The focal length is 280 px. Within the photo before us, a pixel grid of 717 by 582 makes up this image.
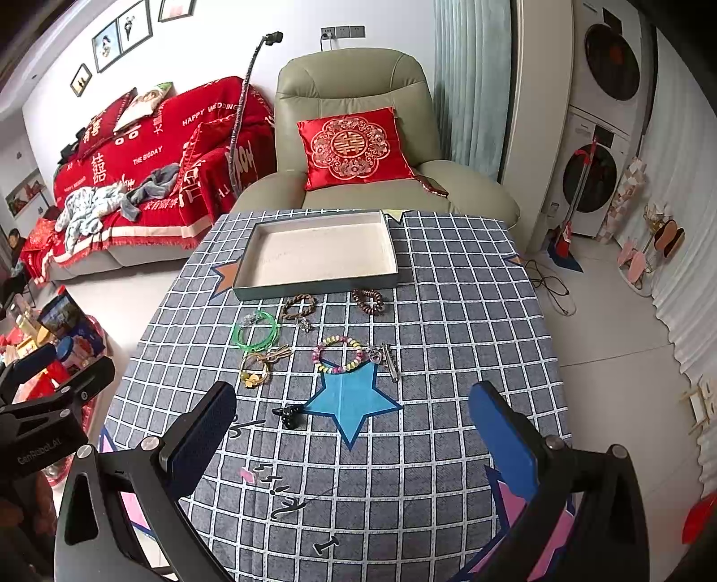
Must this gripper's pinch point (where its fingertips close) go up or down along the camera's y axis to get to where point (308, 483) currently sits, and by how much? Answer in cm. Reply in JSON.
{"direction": "down", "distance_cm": 17.8}

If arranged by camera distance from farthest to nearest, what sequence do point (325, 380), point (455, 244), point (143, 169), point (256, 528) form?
point (143, 169) → point (455, 244) → point (325, 380) → point (256, 528)

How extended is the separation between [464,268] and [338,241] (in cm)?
26.2

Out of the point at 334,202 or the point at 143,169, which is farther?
the point at 143,169

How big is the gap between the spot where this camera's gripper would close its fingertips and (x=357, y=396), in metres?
0.24

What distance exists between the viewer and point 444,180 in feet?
2.98

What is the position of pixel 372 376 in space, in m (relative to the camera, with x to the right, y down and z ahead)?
(0.029, 0.098, 0.373)

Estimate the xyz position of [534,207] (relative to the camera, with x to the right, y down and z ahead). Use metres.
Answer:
(0.881, -0.474, 1.051)

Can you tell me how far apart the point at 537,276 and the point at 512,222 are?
0.67m

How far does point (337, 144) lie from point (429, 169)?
0.40 m

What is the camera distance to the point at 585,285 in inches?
45.38

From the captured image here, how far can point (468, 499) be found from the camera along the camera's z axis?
249mm

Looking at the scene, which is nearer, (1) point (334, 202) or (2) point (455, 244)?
(2) point (455, 244)

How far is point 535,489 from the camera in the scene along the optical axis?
0.173 ft

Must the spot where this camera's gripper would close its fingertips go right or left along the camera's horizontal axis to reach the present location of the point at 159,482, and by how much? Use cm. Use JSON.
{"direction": "left", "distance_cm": 5.3}

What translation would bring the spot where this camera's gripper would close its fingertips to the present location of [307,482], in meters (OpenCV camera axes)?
(-0.054, 0.178, 0.152)

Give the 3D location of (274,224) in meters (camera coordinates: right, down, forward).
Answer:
(-0.175, -0.185, 0.590)

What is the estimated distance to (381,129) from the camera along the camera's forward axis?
0.95 metres

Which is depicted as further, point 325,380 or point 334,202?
point 334,202

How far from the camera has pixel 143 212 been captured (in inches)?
41.45

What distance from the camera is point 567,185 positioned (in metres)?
1.11

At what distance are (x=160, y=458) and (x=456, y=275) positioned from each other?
0.51 meters

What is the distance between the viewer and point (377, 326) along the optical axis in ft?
1.40

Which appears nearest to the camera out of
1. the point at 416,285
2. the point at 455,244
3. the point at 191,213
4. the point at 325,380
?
the point at 325,380

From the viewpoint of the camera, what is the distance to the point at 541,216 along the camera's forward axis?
116.1cm

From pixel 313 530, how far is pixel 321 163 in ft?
3.53

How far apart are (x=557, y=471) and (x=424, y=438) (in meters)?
0.29
